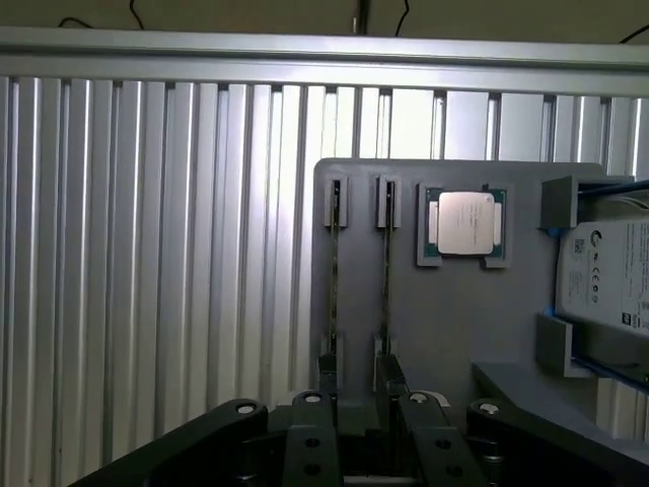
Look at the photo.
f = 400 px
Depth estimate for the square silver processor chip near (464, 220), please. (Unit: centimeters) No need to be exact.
27cm
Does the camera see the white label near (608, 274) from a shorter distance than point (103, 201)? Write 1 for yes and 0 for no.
1
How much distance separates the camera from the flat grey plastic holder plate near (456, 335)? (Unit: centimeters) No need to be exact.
28cm
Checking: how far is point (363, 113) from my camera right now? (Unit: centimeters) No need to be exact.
29cm
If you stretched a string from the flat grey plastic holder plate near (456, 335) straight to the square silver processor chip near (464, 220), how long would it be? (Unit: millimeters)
82mm
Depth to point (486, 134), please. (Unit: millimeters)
289mm
